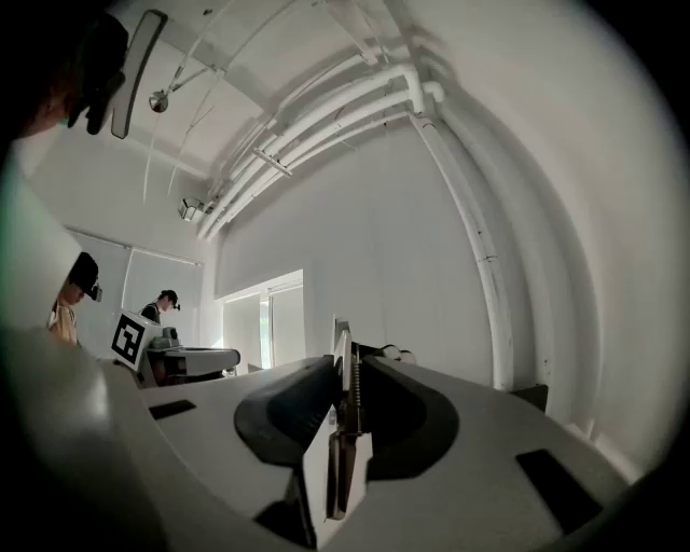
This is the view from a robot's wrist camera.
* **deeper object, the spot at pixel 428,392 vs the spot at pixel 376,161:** The spot at pixel 376,161.
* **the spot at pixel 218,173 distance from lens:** 162cm.
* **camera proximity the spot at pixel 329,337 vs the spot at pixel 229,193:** The spot at pixel 329,337.
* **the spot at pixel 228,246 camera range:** 184cm.
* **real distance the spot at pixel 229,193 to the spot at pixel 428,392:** 234cm.
